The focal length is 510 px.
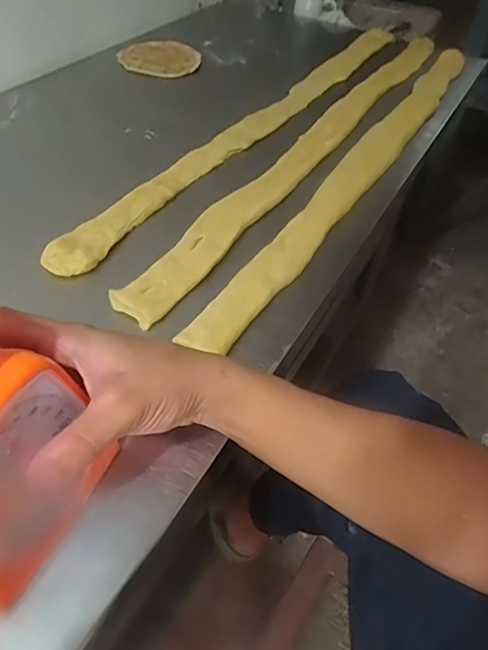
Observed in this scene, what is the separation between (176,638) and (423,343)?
1.02 metres

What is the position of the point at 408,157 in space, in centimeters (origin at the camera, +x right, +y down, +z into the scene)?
(22.3, -22.9, 68.7)

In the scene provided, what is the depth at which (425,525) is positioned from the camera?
0.34 metres

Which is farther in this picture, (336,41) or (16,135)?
(336,41)

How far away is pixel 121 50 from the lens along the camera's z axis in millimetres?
870

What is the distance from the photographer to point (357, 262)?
4.931ft

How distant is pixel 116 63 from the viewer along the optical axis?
827 mm

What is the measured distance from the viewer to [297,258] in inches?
20.48

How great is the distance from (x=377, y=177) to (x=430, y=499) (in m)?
0.42

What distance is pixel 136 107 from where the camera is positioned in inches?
29.51

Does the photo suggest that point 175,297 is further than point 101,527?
Yes

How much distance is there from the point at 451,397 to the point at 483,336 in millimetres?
281

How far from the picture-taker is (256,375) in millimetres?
347

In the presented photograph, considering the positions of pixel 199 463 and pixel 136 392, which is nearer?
pixel 136 392

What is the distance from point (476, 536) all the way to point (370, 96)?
0.69 metres

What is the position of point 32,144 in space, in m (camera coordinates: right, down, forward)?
(-0.291, -0.249, 0.694)

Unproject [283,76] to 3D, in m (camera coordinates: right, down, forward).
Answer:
(0.074, -0.468, 0.949)

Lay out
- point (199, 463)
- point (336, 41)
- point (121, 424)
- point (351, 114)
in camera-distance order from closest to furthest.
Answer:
point (121, 424) → point (199, 463) → point (351, 114) → point (336, 41)

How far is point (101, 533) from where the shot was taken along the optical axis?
1.095ft

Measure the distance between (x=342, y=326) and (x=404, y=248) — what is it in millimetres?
445

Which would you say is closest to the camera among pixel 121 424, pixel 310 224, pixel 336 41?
pixel 121 424

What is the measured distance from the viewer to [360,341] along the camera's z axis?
4.965ft

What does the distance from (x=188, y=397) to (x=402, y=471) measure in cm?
15.3
